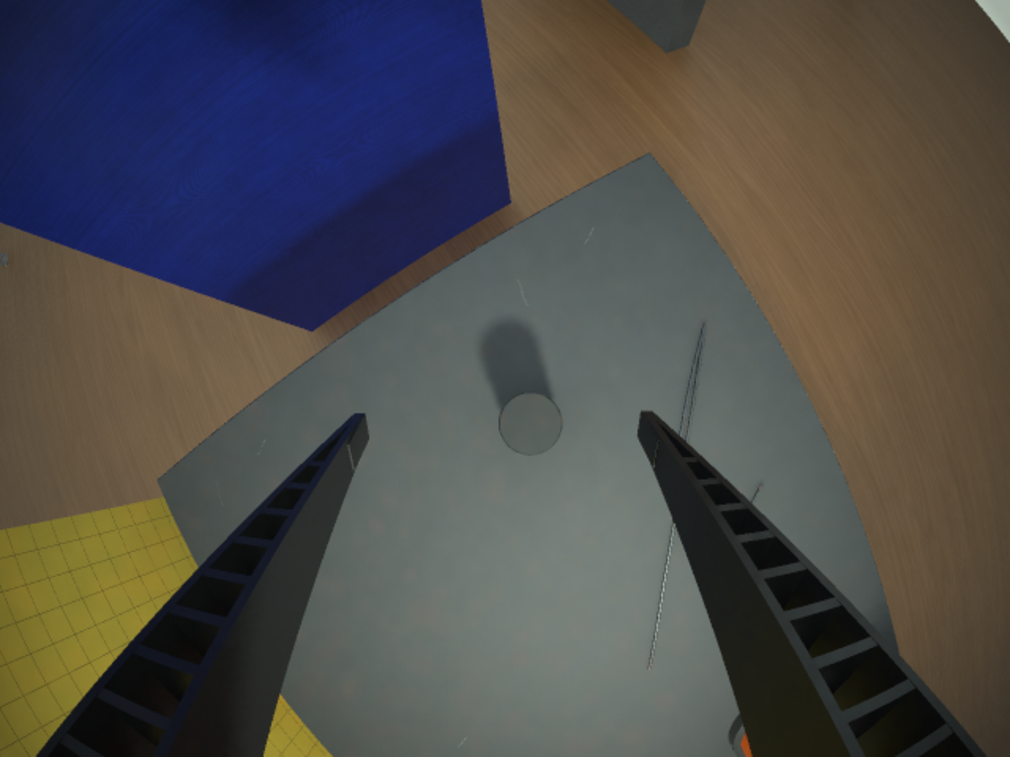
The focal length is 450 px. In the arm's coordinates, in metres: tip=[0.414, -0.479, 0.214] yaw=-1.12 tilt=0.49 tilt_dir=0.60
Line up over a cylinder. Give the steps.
Cylinder: at (531, 423)
Where the gripper would land: (522, 414)
Error right in the image: about 0.005 m
Error up in the image: about -0.006 m
Image right, in the arm's axes = (cos(yaw), sin(yaw)) = (cos(-1.12), sin(-1.12)) = (0.436, -0.900)
Image up, in the arm's axes = (-sin(yaw), cos(yaw)) = (0.900, 0.436)
Move = error right * image right + error up * image up = 0.005 * (0.436, -0.900) + (-0.006) * (0.900, 0.436) = (-0.003, -0.007) m
Goal = tip + move = (0.414, -0.479) + (-0.003, -0.007) = (0.411, -0.486) m
Length of the move = sqrt((-0.003)^2 + (-0.007)^2) = 0.008 m
Lined up before the move (within 0.02 m)? 0.008 < 0.02, so yes
